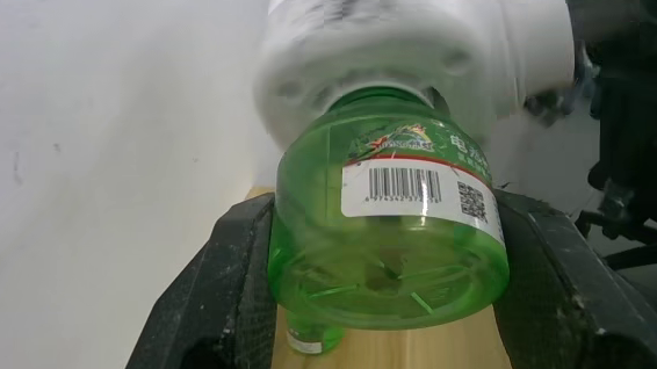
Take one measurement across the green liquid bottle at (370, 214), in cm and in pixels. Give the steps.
True span ~ 3.8 cm
Edges: (272, 238), (490, 185)
Span in pixels = sqrt((490 - 272)**2 + (238 - 185)**2) = 224 px
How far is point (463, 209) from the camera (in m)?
0.069
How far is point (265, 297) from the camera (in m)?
0.074
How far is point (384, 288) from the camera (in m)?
0.078
